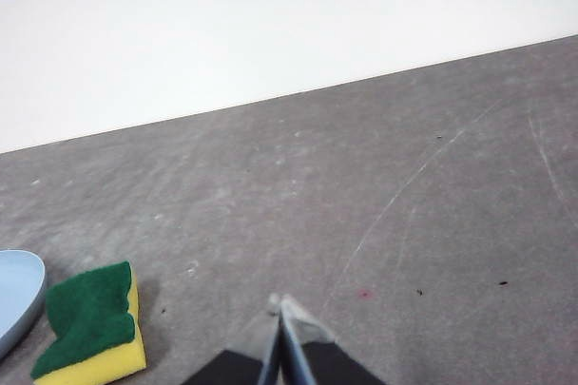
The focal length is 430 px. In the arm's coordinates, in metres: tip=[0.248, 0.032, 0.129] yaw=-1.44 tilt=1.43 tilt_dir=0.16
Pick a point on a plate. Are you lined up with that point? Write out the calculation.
Plate: at (3, 298)
Going straight down, the gripper lands: below the picture
Error right in the picture ~ -0.286 m
Error up in the picture ~ 0.210 m
Picture right, in the arm's axes = (cos(yaw), sin(yaw)) = (cos(-1.44), sin(-1.44)) = (0.130, -0.991)
Picture up, in the arm's axes = (-sin(yaw), cos(yaw)) = (0.991, 0.130)
Move = error right * picture right + error up * picture up = -0.286 * (0.130, -0.991) + 0.210 * (0.991, 0.130) = (0.171, 0.311) m
New position = tip + move = (0.248, 0.032) + (0.171, 0.311) = (0.419, 0.343) m
Length of the move = sqrt(0.171**2 + 0.311**2) = 0.355 m
Lined up (within 0.02 m)? 0.355 >= 0.02, so no
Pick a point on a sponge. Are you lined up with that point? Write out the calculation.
Sponge: at (91, 330)
Going straight down, the gripper lands: below the picture
Error right in the picture ~ -0.147 m
Error up in the picture ~ 0.114 m
Picture right, in the arm's axes = (cos(yaw), sin(yaw)) = (cos(-1.44), sin(-1.44)) = (0.130, -0.991)
Picture up, in the arm's axes = (-sin(yaw), cos(yaw)) = (0.991, 0.130)
Move = error right * picture right + error up * picture up = -0.147 * (0.130, -0.991) + 0.114 * (0.991, 0.130) = (0.094, 0.160) m
New position = tip + move = (0.248, 0.032) + (0.094, 0.160) = (0.342, 0.192) m
Length of the move = sqrt(0.094**2 + 0.160**2) = 0.186 m
Lined up (within 0.02 m)? 0.186 >= 0.02, so no
